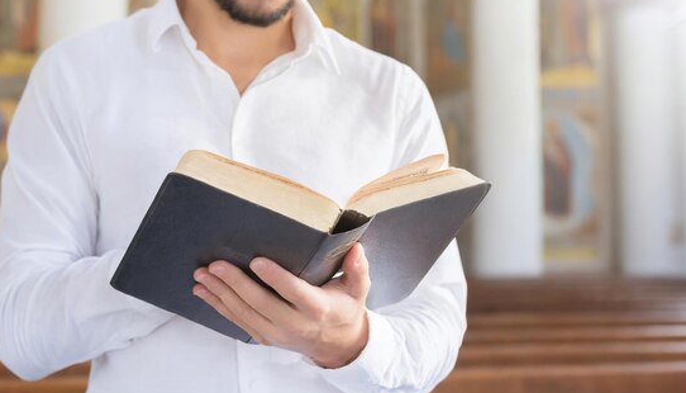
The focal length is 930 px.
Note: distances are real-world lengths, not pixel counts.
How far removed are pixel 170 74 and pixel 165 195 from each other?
0.59m

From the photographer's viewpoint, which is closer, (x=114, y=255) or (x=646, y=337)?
(x=114, y=255)

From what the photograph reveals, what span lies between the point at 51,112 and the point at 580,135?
12429 millimetres

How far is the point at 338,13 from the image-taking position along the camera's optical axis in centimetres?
1410

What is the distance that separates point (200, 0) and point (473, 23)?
10071 mm

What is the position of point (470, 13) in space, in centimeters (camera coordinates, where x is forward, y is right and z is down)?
(1188, 163, -235)

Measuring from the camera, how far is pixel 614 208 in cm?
1329

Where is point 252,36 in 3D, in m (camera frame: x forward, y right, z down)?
(1.74, -0.17, -0.30)

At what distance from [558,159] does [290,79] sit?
12078 mm

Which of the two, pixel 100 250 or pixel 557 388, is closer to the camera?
pixel 100 250

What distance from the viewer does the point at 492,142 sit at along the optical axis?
11.2 meters

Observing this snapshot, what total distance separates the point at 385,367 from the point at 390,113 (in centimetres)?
50

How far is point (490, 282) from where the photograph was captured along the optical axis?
9.69m

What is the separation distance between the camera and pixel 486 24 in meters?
11.3

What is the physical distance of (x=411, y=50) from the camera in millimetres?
14403

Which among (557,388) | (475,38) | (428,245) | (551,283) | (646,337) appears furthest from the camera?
(475,38)

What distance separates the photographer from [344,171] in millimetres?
1609

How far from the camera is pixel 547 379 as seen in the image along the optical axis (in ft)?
10.7

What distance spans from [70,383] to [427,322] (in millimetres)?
1789

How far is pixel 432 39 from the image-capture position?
46.8 ft

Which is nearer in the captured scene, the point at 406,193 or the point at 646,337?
the point at 406,193

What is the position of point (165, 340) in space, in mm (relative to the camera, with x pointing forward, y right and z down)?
(1526, -292, 236)

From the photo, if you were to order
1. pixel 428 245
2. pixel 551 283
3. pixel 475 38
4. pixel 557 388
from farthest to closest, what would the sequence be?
1. pixel 475 38
2. pixel 551 283
3. pixel 557 388
4. pixel 428 245
